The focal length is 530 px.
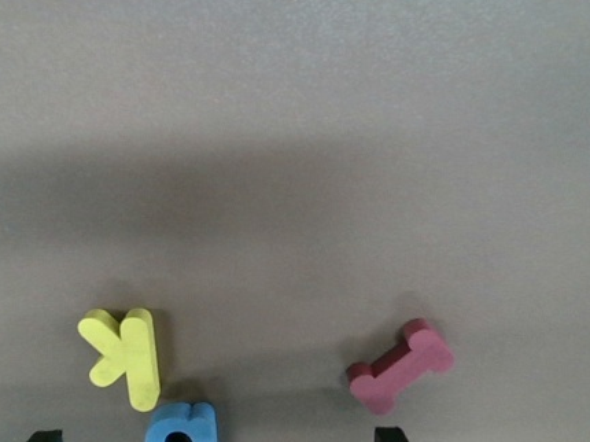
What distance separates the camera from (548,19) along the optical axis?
15.0 cm

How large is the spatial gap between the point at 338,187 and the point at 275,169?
0.063 ft

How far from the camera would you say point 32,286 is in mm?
161

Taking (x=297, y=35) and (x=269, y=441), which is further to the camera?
(x=269, y=441)

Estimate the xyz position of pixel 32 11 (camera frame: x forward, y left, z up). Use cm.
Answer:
(14.2, 7.2, 5.7)

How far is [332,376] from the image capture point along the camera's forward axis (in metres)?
0.173

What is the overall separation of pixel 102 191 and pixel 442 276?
0.106 meters

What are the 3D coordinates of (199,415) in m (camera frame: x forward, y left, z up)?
(0.168, 0.031, -0.063)

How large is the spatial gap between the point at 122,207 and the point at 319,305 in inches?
2.65

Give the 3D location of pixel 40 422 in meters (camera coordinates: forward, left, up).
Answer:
(0.173, 0.087, -0.069)

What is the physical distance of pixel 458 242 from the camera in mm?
164

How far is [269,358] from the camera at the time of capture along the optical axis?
0.171 meters

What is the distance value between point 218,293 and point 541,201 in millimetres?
100

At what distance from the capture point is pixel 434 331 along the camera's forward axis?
6.46 inches

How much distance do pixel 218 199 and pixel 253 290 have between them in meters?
0.030

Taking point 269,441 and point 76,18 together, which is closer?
point 76,18

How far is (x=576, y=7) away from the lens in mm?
150

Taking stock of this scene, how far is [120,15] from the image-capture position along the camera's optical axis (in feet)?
0.472

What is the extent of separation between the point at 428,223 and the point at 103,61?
105 mm

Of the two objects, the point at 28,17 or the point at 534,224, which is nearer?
the point at 28,17

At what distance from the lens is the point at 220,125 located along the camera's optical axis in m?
0.152
